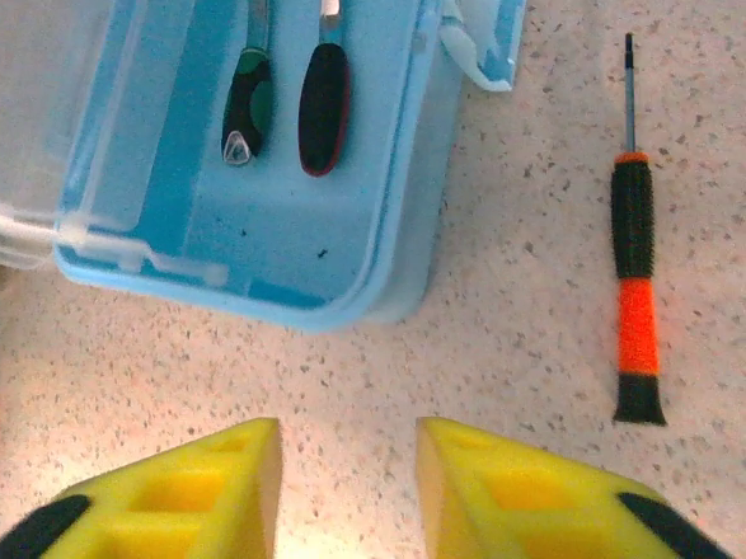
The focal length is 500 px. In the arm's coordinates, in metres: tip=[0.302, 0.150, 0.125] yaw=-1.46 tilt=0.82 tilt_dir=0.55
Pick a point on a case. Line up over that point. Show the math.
Case: at (187, 197)
Going straight down, the gripper lands at: (468, 417)
Gap right in the image ~ -0.140 m
Gap up in the image ~ 0.112 m
Image right, in the arm's axes = (cos(yaw), sin(yaw)) = (cos(-1.46), sin(-1.46)) = (0.111, -0.994)
Image up, in the arm's axes = (-sin(yaw), cos(yaw)) = (0.994, 0.111)
Move = gap right * image right + gap up * image up = -0.140 * (0.111, -0.994) + 0.112 * (0.994, 0.111) = (0.096, 0.152) m
New position = tip + move = (0.302, 0.150) + (0.096, 0.152) = (0.398, 0.302) m
Length of the move = sqrt(0.096**2 + 0.152**2) = 0.180 m
Lined up before moving (within 0.02 m)? 0.180 >= 0.02, so no
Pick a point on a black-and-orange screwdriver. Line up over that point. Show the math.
Black-and-orange screwdriver: at (633, 286)
Going straight down, the gripper lands at: (468, 417)
Gap right in the image ~ 0.062 m
Gap up in the image ~ 0.044 m
Image right, in the arm's axes = (cos(yaw), sin(yaw)) = (cos(-1.46), sin(-1.46)) = (0.111, -0.994)
Image up, in the arm's axes = (-sin(yaw), cos(yaw)) = (0.994, 0.111)
Move = gap right * image right + gap up * image up = 0.062 * (0.111, -0.994) + 0.044 * (0.994, 0.111) = (0.051, -0.057) m
New position = tip + move = (0.302, 0.150) + (0.051, -0.057) = (0.353, 0.093) m
Length of the move = sqrt(0.051**2 + (-0.057)**2) = 0.076 m
Lined up before moving (within 0.02 m)? 0.076 >= 0.02, so no
